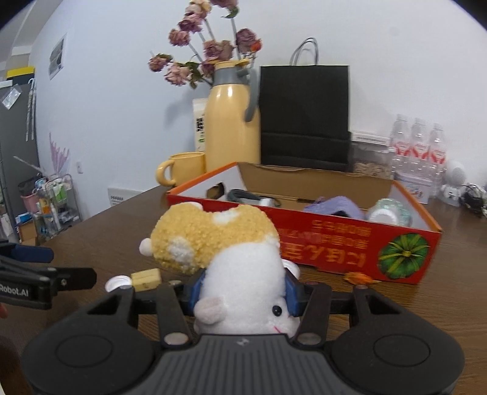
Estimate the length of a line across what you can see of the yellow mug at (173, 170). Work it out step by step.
Real size ≈ 13.2 cm
Opposite edges: (156, 179), (204, 156)
Size in the image = √((204 - 156)² + (179 - 156)²) = 53 px
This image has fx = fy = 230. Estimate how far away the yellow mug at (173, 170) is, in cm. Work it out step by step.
Distance = focal length · real size / size in the image = 230 · 13.2 / 53 = 57.3 cm
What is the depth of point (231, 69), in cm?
44.4
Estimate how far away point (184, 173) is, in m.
0.541
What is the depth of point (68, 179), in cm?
134.5
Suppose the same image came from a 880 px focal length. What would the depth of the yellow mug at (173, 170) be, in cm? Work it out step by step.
Distance = focal length · real size / size in the image = 880 · 13.2 / 53 = 219.2 cm
